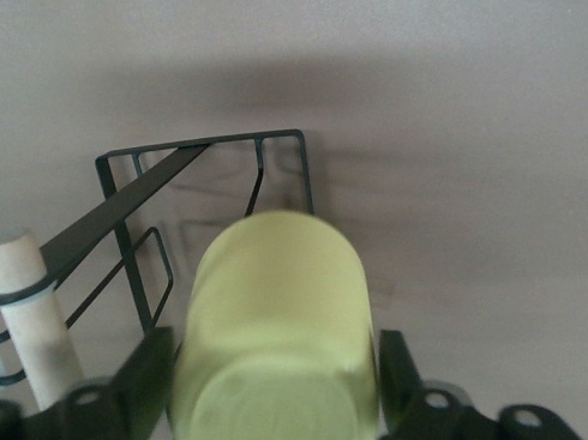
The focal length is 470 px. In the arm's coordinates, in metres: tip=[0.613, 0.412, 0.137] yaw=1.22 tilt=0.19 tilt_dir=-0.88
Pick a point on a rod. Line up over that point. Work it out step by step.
Rod: pixel (40, 343)
Where the gripper would land: (279, 349)
Gap right in the image: about -0.061 m
Gap up in the image: about 0.024 m
Image right, in the arm's axes = (cos(yaw), sin(yaw)) = (cos(1.22), sin(1.22)) = (0.344, 0.939)
Image up, in the arm's axes = (-sin(yaw), cos(yaw)) = (-0.939, 0.344)
Move = gap right * image right + gap up * image up = -0.061 * (0.344, 0.939) + 0.024 * (-0.939, 0.344) = (-0.044, -0.049) m
New position = tip + move = (0.613, 0.412) + (-0.044, -0.049) = (0.569, 0.363) m
Length of the move = sqrt((-0.044)^2 + (-0.049)^2) = 0.066 m
Already lined up (within 0.02 m)? 0.066 >= 0.02, so no
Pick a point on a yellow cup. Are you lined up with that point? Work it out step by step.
Yellow cup: pixel (277, 323)
Where the gripper would land: (279, 349)
Gap right in the image: about 0.005 m
Gap up in the image: about 0.031 m
Image right, in the arm's axes = (cos(yaw), sin(yaw)) = (cos(1.22), sin(1.22)) = (0.344, 0.939)
Image up, in the arm's axes = (-sin(yaw), cos(yaw)) = (-0.939, 0.344)
Move = gap right * image right + gap up * image up = 0.005 * (0.344, 0.939) + 0.031 * (-0.939, 0.344) = (-0.027, 0.015) m
New position = tip + move = (0.613, 0.412) + (-0.027, 0.015) = (0.586, 0.427) m
Length of the move = sqrt((-0.027)^2 + 0.015^2) = 0.031 m
Lined up (within 0.02 m)? 0.031 >= 0.02, so no
